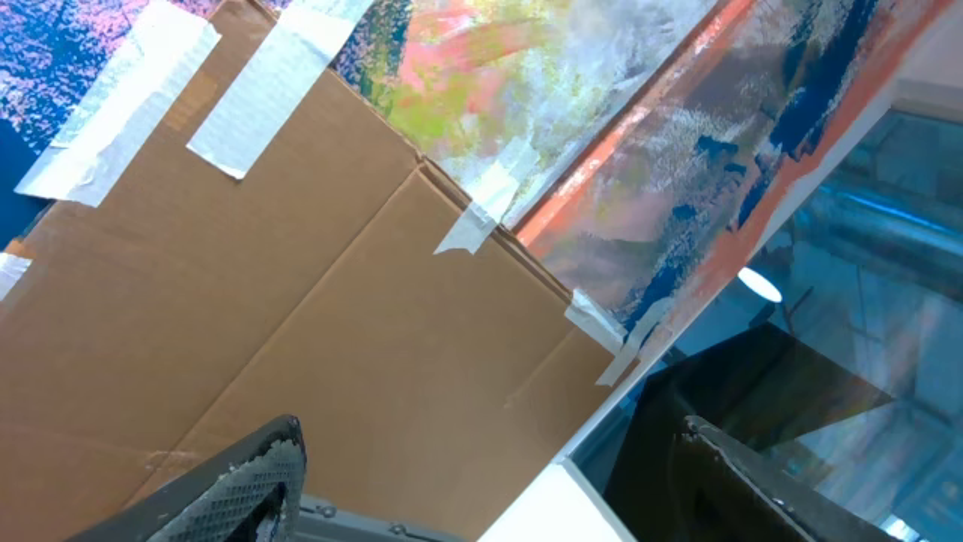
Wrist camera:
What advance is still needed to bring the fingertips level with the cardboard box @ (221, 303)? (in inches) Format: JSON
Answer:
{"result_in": 12.9}
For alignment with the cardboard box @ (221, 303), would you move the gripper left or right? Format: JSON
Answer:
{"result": "left"}
